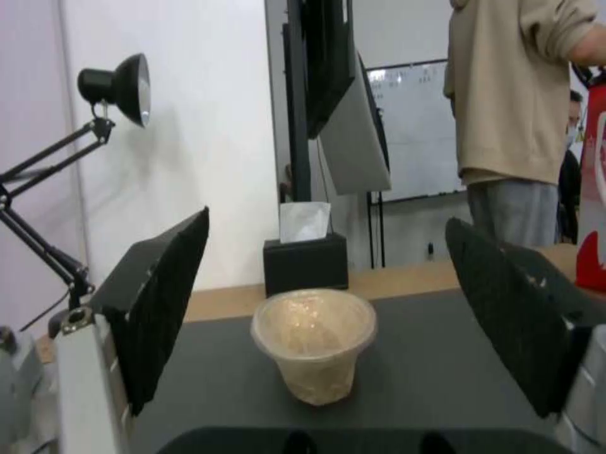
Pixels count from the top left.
Q1. If you stretched a string from point (300, 186) straight to point (570, 58), how long would it be?
A1. 905 millimeters

Q2. In this picture, how far from the camera is point (300, 186)?
A2. 1000 millimeters

Q3. I need to know which is nearer the camera, point (5, 50) or point (570, 58).
A3. point (5, 50)

